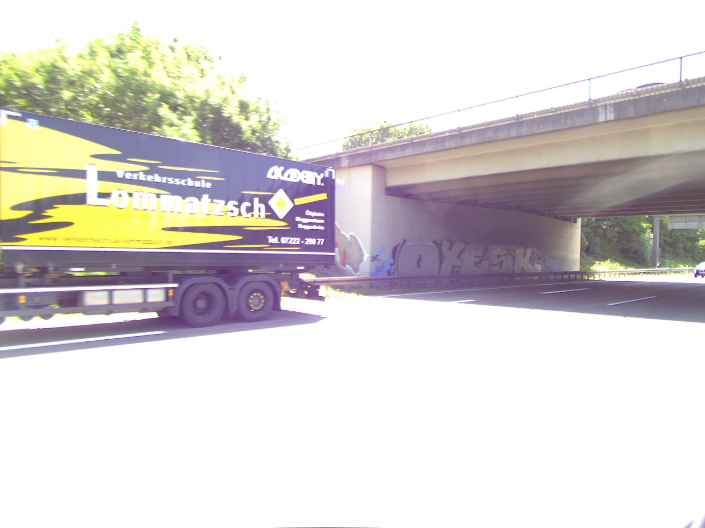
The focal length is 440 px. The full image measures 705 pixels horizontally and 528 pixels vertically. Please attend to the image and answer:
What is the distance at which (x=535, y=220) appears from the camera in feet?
114

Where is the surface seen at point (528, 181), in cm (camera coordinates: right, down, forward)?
(928, -419, 2367)

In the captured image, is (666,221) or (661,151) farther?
(666,221)

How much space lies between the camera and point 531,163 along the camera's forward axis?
18.0 m

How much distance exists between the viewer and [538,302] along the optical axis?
609 inches

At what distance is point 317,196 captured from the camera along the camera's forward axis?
38.0ft

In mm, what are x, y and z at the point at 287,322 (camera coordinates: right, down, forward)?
(-1514, 1323, 10147)

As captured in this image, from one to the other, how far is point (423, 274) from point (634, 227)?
44.7 m

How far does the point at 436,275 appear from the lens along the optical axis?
74.7ft

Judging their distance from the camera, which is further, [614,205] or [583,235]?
[583,235]

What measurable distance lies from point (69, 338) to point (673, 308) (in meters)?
16.2

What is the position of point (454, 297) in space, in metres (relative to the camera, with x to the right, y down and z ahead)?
(4.00, 1.25, 17.51)

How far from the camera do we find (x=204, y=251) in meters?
9.44

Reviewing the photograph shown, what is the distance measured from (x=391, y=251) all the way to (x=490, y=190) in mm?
6969

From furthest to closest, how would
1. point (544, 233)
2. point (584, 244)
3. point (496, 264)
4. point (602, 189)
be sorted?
1. point (584, 244)
2. point (544, 233)
3. point (496, 264)
4. point (602, 189)

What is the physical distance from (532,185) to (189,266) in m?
20.1

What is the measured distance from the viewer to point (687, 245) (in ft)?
267

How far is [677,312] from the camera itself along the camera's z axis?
42.1ft

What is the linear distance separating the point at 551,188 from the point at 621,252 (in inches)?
1483

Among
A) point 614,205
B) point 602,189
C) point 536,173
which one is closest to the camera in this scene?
point 536,173

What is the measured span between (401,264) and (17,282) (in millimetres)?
18629

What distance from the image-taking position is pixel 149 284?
8.67 meters

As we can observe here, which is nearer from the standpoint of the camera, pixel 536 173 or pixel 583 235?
pixel 536 173
